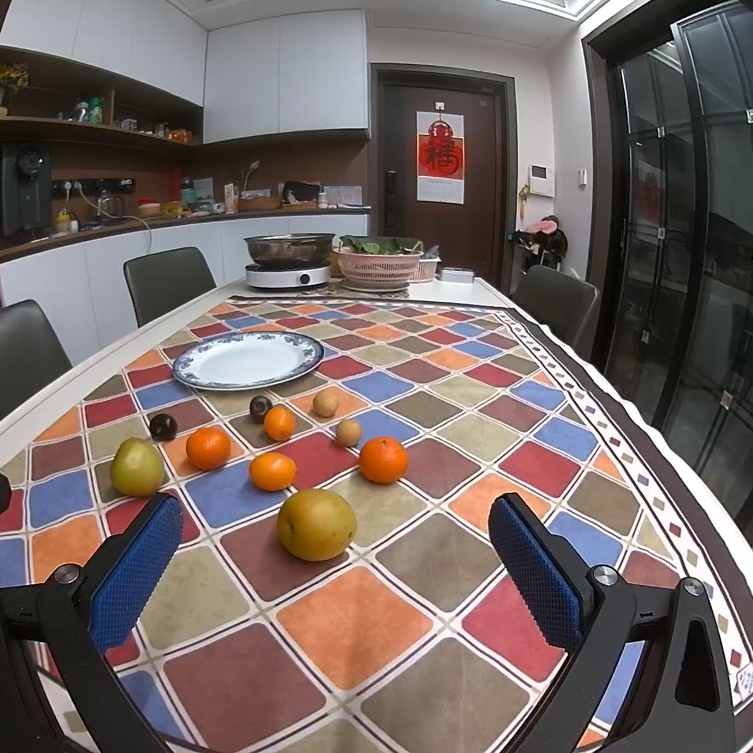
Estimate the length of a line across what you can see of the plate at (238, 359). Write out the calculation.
Physical span ≈ 21.3 cm
Edges: (173, 365), (323, 355)
Apparent span = √((323 − 173)² + (365 − 355)²) = 150 px
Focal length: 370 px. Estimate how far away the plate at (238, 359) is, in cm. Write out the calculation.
Depth = focal length × physical span ÷ apparent span = 370 × 21.3 ÷ 150 = 52.5 cm
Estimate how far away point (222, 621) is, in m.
0.177
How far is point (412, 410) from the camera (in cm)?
39.9
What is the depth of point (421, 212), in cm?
228.0
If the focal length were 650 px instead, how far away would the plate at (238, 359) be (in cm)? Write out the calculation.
Depth = focal length × physical span ÷ apparent span = 650 × 21.3 ÷ 150 = 92.3 cm
